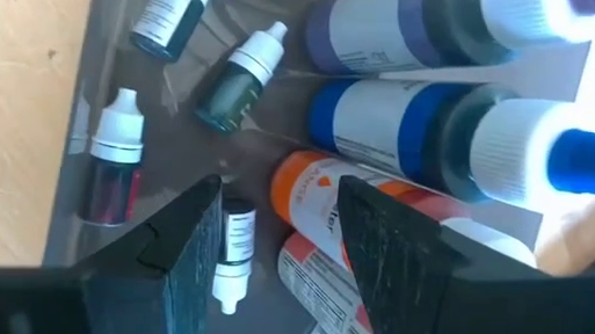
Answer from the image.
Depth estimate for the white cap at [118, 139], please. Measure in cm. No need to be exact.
13
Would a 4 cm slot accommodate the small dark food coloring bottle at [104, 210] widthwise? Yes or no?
yes
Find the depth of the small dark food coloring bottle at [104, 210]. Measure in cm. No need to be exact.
13
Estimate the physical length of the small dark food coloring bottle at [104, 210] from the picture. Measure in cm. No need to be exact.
5
